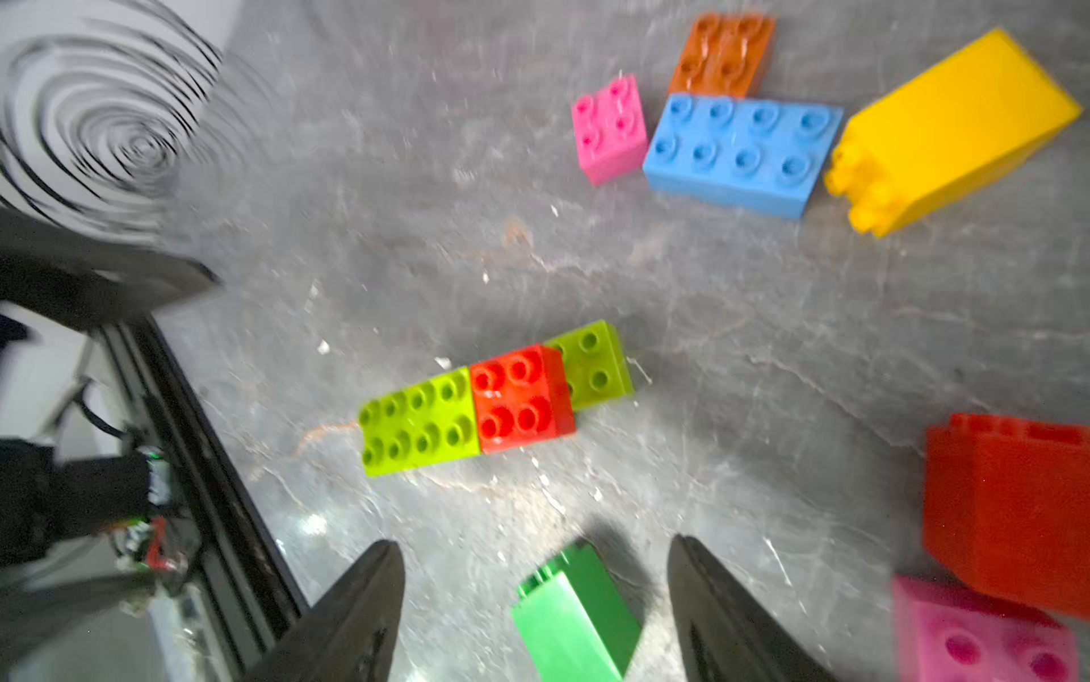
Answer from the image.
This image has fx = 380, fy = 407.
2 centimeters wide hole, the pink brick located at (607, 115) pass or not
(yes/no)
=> No
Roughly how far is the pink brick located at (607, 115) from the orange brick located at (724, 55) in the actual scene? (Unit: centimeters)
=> Best guess: 5.0 centimeters.
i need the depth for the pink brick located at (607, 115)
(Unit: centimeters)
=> It's 17.6 centimeters away.
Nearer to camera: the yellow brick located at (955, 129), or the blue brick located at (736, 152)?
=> the yellow brick
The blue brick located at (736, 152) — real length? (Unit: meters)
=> About 0.063 meters, I think.
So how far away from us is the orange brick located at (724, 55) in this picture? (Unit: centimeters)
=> That's 15.5 centimeters.
